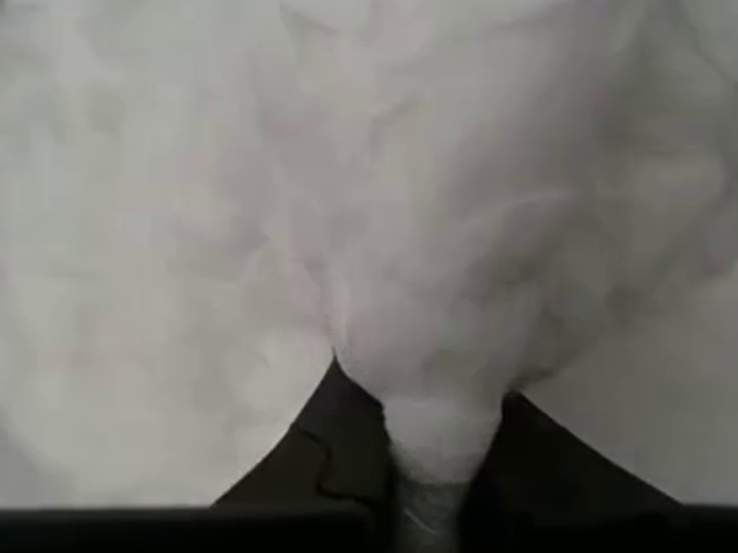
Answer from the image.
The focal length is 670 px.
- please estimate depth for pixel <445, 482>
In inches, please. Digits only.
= 3.1
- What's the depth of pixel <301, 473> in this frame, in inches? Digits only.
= 2.5
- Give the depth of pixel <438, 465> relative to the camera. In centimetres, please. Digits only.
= 7.7
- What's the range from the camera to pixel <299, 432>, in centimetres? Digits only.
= 7.2
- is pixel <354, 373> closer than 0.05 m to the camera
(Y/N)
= N
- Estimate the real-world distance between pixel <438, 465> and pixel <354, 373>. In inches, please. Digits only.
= 0.7
